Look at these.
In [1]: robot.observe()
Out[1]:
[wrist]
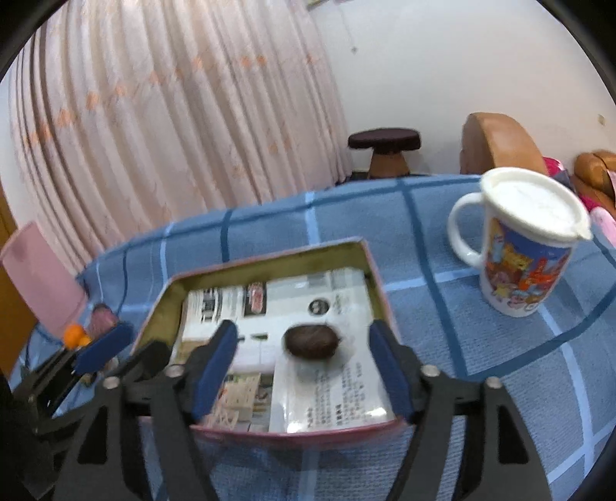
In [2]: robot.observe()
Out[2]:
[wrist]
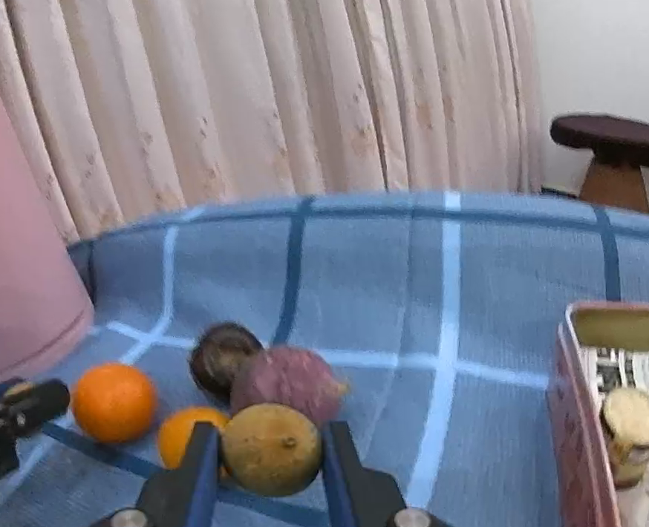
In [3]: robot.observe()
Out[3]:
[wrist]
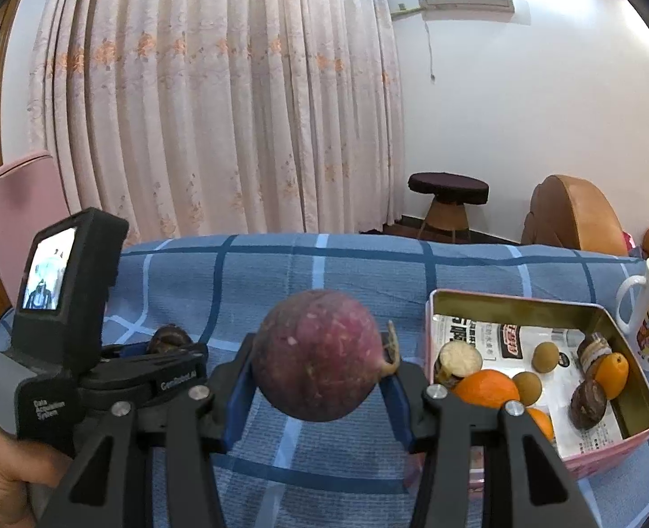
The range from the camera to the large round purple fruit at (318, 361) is 3.1 in.
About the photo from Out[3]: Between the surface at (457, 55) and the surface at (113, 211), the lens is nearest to the surface at (113, 211).
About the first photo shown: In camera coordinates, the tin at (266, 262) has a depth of 8.6 in.
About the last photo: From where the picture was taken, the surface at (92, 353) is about 3.4 in away.
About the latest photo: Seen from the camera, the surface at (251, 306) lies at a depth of 10.0 in.
